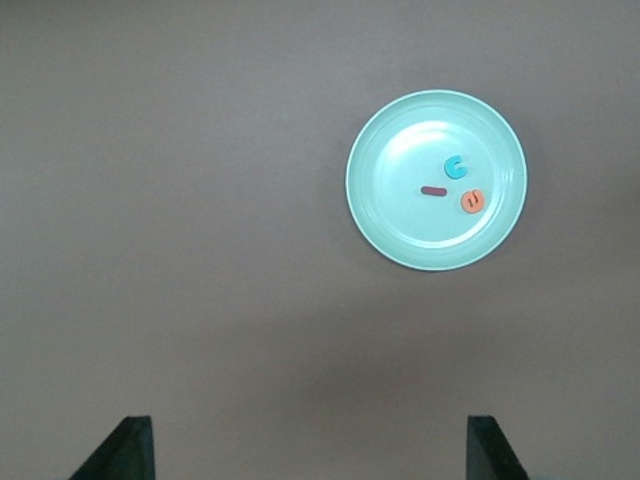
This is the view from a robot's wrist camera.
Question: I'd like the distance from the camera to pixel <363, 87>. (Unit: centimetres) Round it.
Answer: Approximately 59 centimetres.

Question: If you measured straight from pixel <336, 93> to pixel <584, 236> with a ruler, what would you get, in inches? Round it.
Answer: Approximately 13 inches.

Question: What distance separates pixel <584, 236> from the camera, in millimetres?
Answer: Approximately 591 millimetres.

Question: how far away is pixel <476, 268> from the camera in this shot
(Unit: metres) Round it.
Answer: Approximately 0.60 metres.

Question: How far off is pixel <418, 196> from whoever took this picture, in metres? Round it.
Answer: Approximately 0.59 metres.

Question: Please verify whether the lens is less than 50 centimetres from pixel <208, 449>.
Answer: No.

